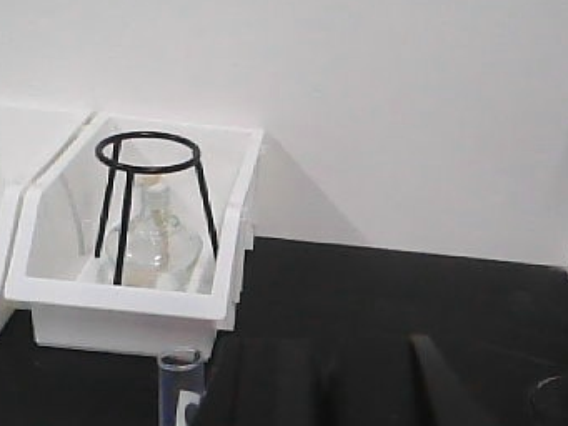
Prompt: closer one? the surface at (222, 50) / the surface at (39, 292)
Format: JSON
Response: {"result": "surface at (39, 292)"}

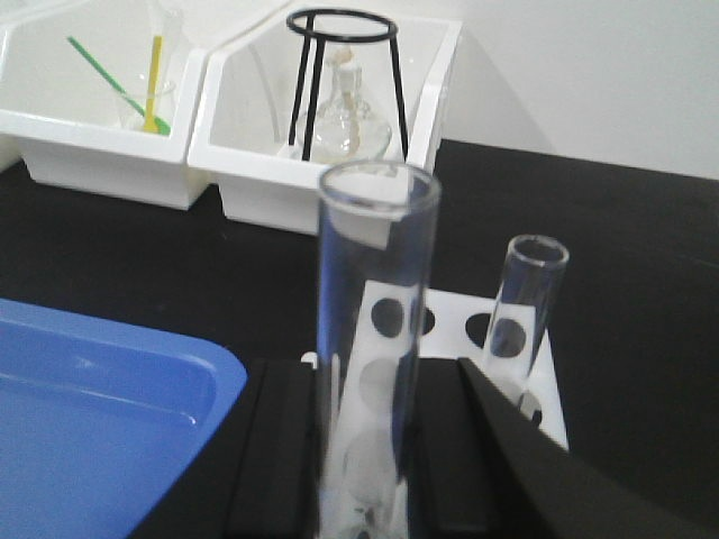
Prompt: closer one? the surface at (560, 57) / the surface at (61, 226)
Format: JSON
Response: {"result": "surface at (61, 226)"}

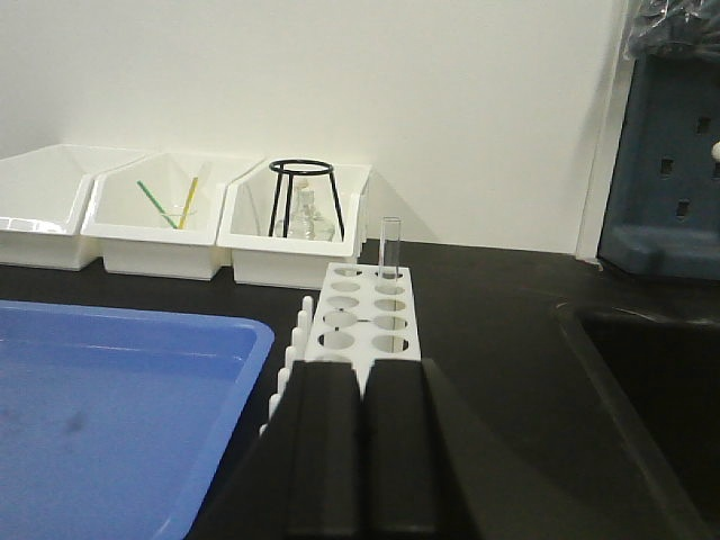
Prompt: closer one? the surface at (223, 387) / the surface at (312, 92)
Format: JSON
Response: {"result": "surface at (223, 387)"}

